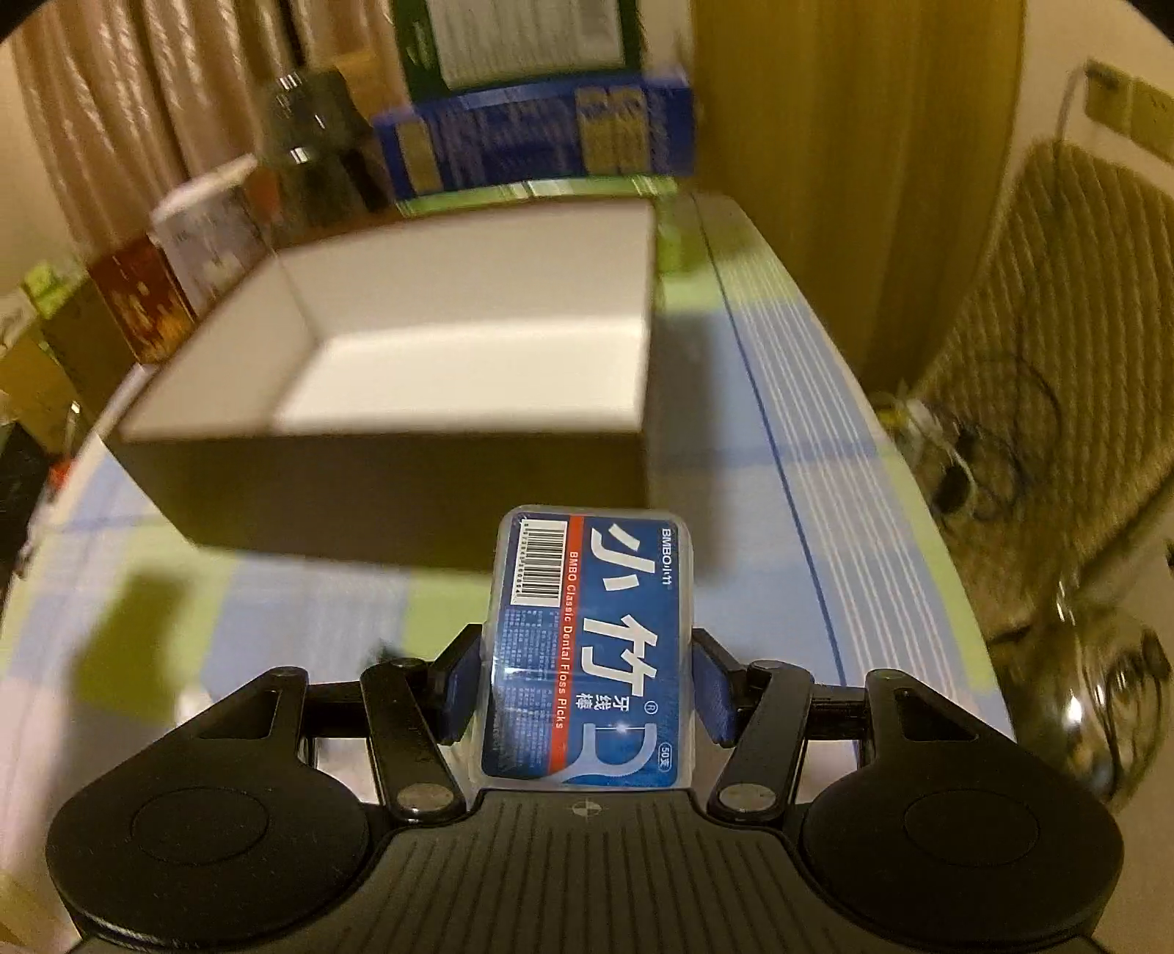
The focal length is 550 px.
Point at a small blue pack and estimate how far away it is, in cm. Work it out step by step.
Pixel: (585, 693)
Endpoints: (485, 645), (688, 654)
Span in the image = √((688 - 485)² + (654 - 645)²) = 203 px
Physical span ≈ 4.8 cm
Depth = focal length · physical span / span in the image = 550 · 4.8 / 203 = 13.0 cm
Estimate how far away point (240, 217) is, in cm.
43.0
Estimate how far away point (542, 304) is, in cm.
43.0
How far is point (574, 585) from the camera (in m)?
0.134
